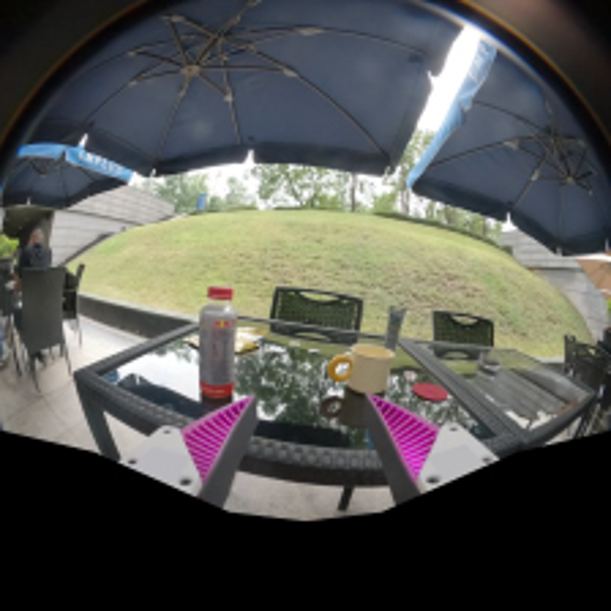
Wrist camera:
the depth at the surface at (x=331, y=216)? Answer in a sentence.
Answer: The camera is separated from the surface at (x=331, y=216) by 5.01 metres.
From the surface at (x=263, y=110), how far is the surface at (x=388, y=279)? Answer in a sentence.
Answer: The straight-line distance between the surface at (x=263, y=110) and the surface at (x=388, y=279) is 3.24 metres.
How far is the surface at (x=475, y=298) beyond the surface at (x=456, y=165) as seen from the camera? Answer in a sentence.
Answer: The depth offset of the surface at (x=475, y=298) relative to the surface at (x=456, y=165) is 2.20 metres.
What is the depth value of the surface at (x=255, y=301)? Answer in a sentence.
Answer: The photo places the surface at (x=255, y=301) at a depth of 3.50 metres.
From the camera, how far is the surface at (x=380, y=222)? Answer in a sentence.
Answer: The distance from the camera to the surface at (x=380, y=222) is 4.95 metres.
Check whether the distance from the camera to the surface at (x=388, y=279) exceeds 9 metres.
Answer: no
Checking: how far is the surface at (x=331, y=216) from the surface at (x=380, y=222)? Answer in a sentence.
Answer: The surface at (x=380, y=222) lies at a distance from the surface at (x=331, y=216) of about 1.11 metres.
How far is the surface at (x=456, y=165) to the surface at (x=255, y=301)? Answer in a sentence.
Answer: The real-world distance between the surface at (x=456, y=165) and the surface at (x=255, y=301) is approximately 3.12 metres.
